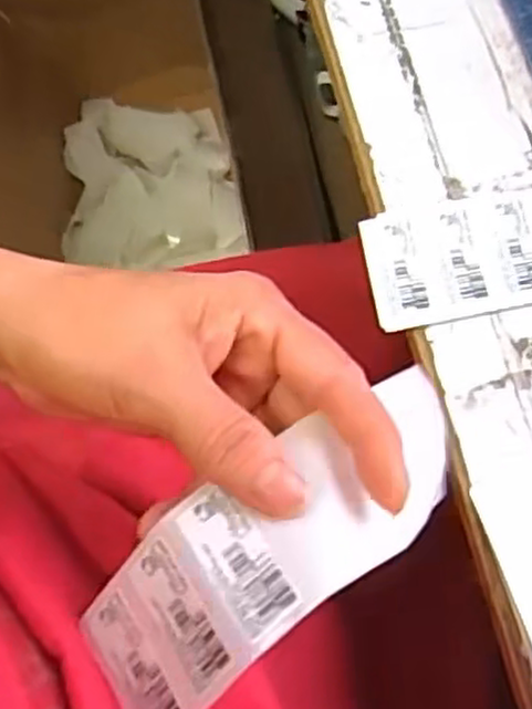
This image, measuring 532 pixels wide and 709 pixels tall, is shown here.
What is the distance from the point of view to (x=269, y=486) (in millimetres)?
248

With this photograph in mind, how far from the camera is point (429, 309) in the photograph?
0.339 metres

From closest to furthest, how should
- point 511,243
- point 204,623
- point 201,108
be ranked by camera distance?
point 204,623 → point 511,243 → point 201,108

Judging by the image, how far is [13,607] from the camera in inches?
11.16

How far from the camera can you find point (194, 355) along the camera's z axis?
0.254m

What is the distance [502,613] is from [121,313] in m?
0.182

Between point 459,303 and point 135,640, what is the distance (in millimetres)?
178

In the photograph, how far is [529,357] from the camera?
13.08 inches

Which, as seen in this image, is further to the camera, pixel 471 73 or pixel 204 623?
pixel 471 73

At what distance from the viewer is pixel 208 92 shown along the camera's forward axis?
115.0 centimetres

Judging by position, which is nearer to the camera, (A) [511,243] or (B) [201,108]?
(A) [511,243]

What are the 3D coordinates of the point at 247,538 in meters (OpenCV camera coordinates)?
(-0.005, 0.054, 0.253)

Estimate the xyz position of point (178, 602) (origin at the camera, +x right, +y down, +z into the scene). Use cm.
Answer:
(-2.5, 7.4, 25.8)

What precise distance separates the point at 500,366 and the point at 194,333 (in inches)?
5.67

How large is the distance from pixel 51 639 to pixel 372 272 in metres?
0.181

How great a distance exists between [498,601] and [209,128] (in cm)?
99.5

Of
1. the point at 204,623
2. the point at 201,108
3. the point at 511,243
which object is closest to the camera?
the point at 204,623

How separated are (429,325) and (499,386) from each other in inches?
1.51

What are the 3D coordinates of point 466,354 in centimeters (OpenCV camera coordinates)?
(8.5, 0.0, 33.6)

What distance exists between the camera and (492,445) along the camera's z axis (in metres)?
0.322

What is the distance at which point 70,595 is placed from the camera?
29.3cm

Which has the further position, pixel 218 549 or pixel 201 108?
pixel 201 108

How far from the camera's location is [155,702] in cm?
26.3
